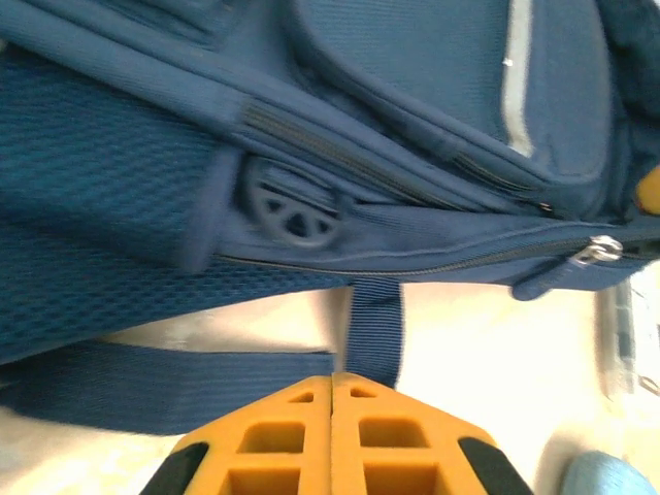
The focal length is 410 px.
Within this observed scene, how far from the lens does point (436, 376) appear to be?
20.0 cm

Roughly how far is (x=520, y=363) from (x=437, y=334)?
2.56 inches

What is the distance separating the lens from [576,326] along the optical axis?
10.68 inches

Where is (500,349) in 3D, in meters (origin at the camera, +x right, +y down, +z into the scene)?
(0.099, 0.058, 0.228)

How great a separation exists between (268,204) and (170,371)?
6.4 cm

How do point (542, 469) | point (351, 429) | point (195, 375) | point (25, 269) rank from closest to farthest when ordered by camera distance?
point (351, 429) → point (25, 269) → point (195, 375) → point (542, 469)

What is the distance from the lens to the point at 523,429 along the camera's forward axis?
220mm

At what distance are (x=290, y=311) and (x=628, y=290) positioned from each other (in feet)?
0.857

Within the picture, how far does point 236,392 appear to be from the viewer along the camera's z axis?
0.139m

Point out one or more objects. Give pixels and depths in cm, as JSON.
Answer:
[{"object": "blue strap", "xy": [373, 320], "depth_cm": 16.8}]

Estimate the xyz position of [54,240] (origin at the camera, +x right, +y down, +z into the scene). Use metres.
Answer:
(-0.068, -0.002, 0.100)

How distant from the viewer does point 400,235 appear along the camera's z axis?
140 millimetres

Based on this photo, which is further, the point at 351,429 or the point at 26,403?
the point at 26,403

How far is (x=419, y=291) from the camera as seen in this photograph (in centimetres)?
20.9

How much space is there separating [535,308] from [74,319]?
249mm

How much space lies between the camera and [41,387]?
4.60 inches

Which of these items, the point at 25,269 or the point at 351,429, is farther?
the point at 25,269

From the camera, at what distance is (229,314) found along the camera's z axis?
0.156 metres
